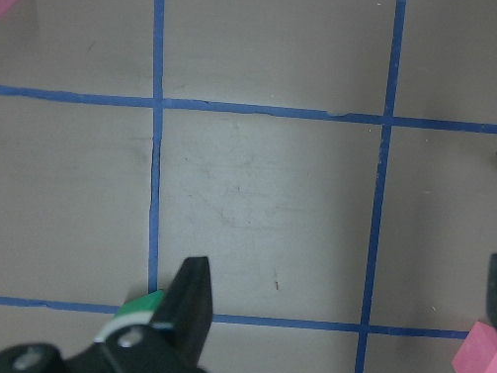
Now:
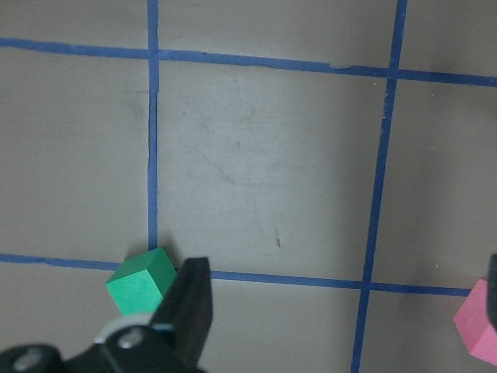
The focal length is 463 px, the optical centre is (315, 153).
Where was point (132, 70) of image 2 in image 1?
[137, 118]
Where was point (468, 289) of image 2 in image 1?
[466, 331]
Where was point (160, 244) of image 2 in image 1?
[160, 287]
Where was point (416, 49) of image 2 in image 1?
[409, 98]
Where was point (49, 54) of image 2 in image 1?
[58, 103]
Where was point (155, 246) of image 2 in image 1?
[155, 289]
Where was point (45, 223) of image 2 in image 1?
[47, 266]
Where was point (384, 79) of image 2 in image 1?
[379, 126]
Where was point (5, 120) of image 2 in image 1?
[12, 165]
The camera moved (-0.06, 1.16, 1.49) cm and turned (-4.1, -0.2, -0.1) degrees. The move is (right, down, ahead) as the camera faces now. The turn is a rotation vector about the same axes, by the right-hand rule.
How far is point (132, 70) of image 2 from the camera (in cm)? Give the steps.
Match in image 1: (137, 118)
Lens distortion: small
With the camera's turn undone = (137, 118) rotated by (4.1, 0.2, 0.1) degrees = (138, 84)
Disparity in y = 84 - 70 = 14 px
Pixels from centre = 84 - 153 = -69 px
Depth = (focal length * move down - pixels from centre * move ahead) / disparity = (463 * 1.16 - (-69) * 1.49) / 14 = (537.08 - (-102.81)) / 14 = 639.89 / 14 = 45.7 cm
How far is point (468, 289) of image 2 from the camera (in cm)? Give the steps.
Match in image 1: (466, 331)
Lens distortion: small
With the camera's turn undone = (466, 331) rotated by (4.1, 0.2, 0.1) degrees = (464, 294)
Disparity in y = 294 - 289 = 5 px, too small to triangulate
Depth ~ 52.0 cm
